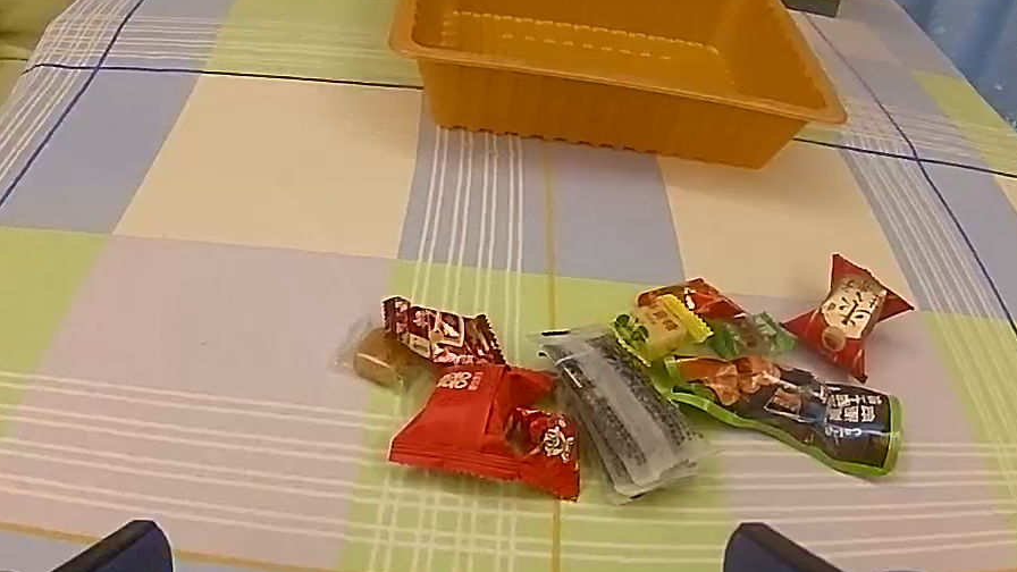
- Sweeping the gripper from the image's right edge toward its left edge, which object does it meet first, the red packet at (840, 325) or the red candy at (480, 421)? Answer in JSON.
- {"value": "the red packet"}
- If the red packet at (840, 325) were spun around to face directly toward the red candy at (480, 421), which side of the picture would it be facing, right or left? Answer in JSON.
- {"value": "left"}
